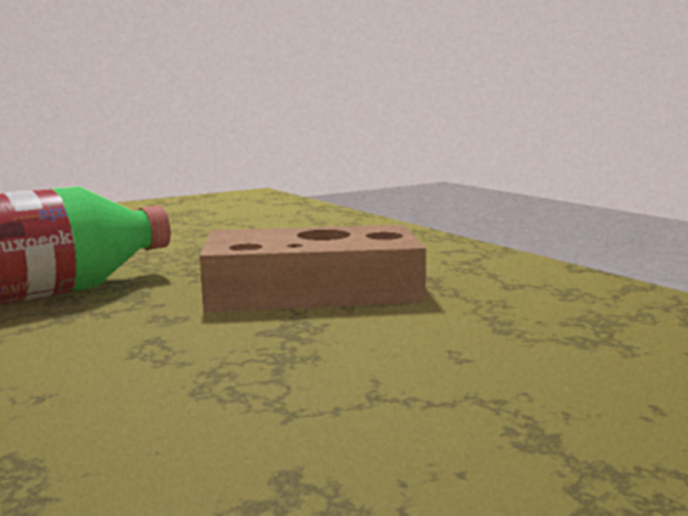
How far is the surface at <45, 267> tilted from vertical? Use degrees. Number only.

13

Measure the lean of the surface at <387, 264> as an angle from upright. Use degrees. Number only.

0

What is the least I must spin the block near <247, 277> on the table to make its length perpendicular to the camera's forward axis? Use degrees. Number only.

6

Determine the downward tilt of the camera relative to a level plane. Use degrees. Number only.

14

